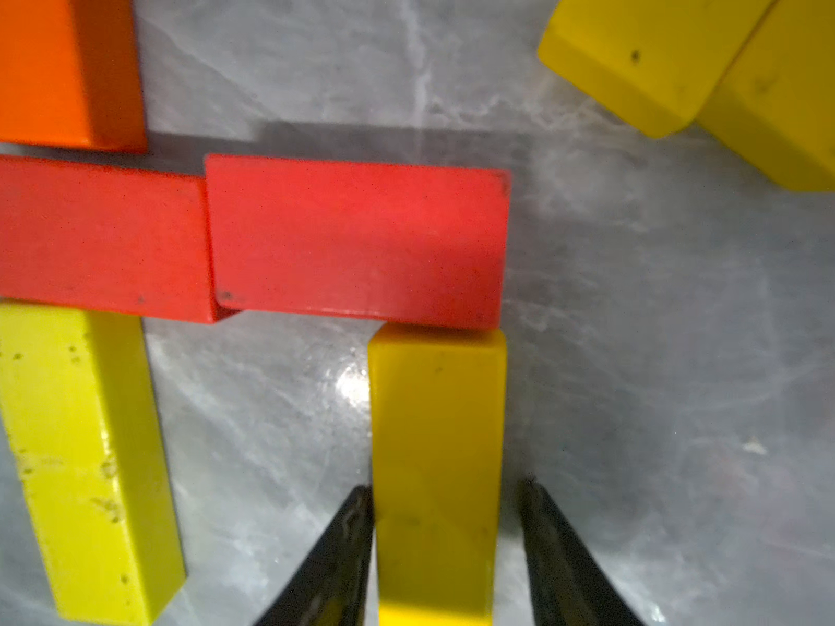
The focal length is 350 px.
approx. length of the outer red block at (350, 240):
5.9 centimetres
